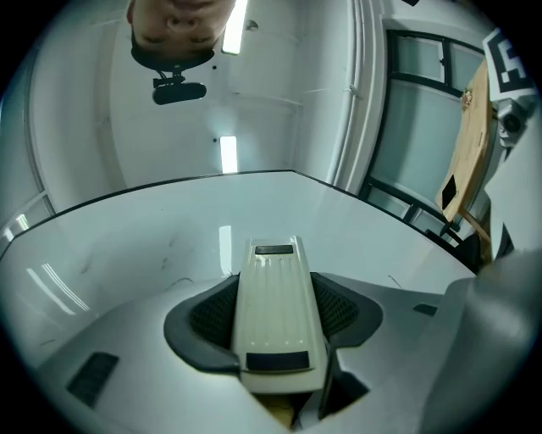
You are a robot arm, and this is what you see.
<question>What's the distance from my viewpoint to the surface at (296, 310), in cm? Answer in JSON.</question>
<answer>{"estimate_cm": 6.2}</answer>
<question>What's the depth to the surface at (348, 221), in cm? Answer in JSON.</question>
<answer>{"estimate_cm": 23.8}</answer>
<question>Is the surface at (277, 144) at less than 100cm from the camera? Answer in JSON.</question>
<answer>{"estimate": false}</answer>
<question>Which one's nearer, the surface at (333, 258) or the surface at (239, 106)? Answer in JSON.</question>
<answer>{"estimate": "surface at (333, 258)"}</answer>
